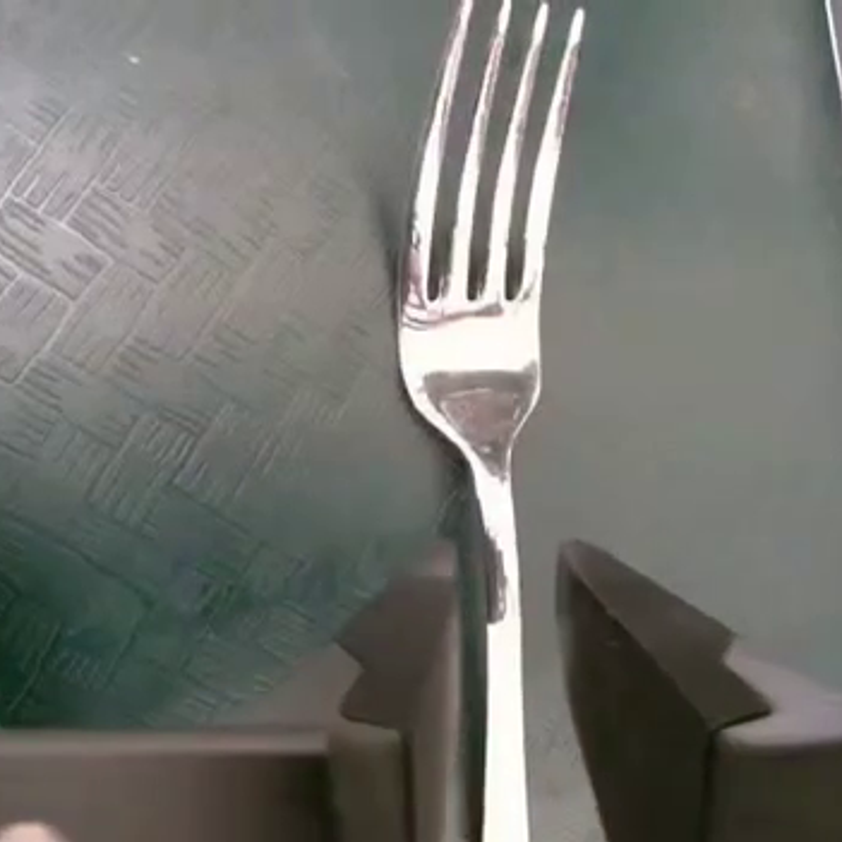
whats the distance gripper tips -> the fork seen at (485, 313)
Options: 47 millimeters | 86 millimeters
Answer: 47 millimeters
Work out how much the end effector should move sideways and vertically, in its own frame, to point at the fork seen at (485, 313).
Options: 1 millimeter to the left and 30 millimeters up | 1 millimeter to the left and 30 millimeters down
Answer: 1 millimeter to the left and 30 millimeters up
